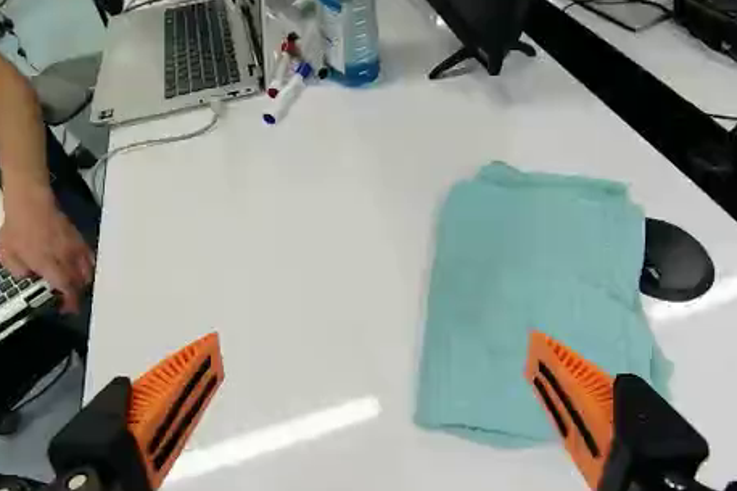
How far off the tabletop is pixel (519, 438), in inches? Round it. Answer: 0 inches.
